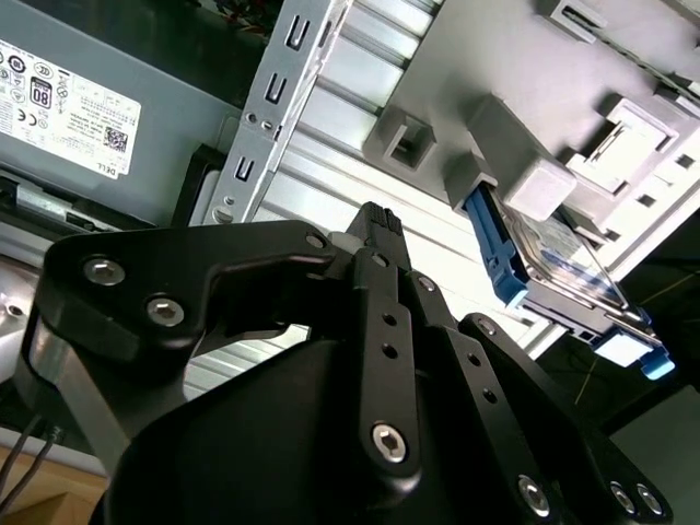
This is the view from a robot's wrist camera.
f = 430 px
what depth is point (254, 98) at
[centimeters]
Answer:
17.0 cm.
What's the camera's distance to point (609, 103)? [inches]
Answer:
12.5 in.
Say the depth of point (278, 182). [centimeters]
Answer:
37.8 cm.
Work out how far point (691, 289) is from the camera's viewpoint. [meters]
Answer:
1.376 m.
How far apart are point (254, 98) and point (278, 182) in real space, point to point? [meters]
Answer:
0.209 m.
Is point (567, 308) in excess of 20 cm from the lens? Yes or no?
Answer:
Yes.
